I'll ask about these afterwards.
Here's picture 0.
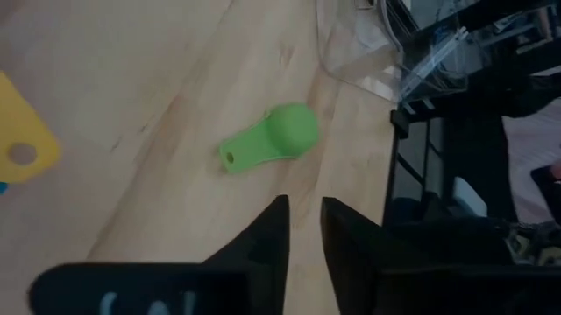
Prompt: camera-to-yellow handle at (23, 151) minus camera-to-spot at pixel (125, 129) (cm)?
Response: -8.3 cm.

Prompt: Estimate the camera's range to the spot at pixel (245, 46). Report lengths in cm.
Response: 30.7 cm.

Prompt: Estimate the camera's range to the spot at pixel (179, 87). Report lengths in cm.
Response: 25.1 cm.

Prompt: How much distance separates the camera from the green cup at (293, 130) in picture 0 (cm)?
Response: 29.7 cm.

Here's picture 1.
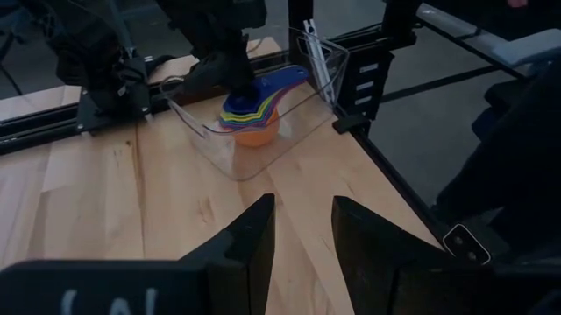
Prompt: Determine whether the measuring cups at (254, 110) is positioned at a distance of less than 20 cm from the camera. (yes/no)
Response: No.

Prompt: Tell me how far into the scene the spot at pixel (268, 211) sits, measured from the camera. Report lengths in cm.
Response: 8.7 cm.

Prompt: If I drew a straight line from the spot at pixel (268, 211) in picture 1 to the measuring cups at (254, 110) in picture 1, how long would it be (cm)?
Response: 33.8 cm.

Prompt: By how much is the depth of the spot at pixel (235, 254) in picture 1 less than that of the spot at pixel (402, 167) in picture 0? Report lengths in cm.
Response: 44.8 cm.

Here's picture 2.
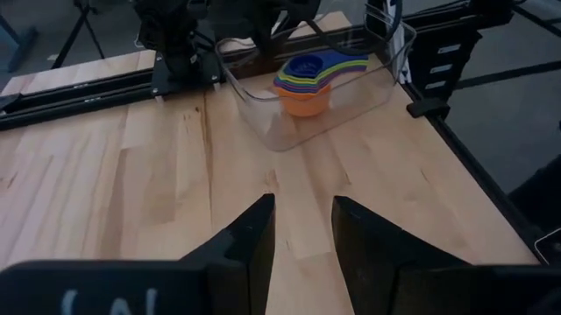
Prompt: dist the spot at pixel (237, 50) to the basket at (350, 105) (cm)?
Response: 26.5 cm.

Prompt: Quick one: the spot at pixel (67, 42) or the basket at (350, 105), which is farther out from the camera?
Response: The spot at pixel (67, 42).

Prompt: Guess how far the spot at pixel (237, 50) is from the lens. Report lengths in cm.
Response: 56.6 cm.

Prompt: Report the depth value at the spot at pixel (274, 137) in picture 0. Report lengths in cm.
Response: 30.2 cm.

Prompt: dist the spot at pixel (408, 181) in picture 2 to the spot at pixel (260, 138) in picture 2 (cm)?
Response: 21.7 cm.

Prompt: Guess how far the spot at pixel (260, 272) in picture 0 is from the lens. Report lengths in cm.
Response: 4.3 cm.

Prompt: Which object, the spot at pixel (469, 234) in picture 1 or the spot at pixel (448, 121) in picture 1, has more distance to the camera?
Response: The spot at pixel (448, 121) in picture 1.

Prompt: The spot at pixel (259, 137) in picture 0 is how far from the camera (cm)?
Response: 29.7 cm.

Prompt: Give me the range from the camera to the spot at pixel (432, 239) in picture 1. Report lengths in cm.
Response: 34.1 cm.

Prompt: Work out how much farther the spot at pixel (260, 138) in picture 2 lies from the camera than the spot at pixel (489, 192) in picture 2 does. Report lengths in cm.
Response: 9.3 cm.

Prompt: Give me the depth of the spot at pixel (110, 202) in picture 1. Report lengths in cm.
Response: 40.1 cm.

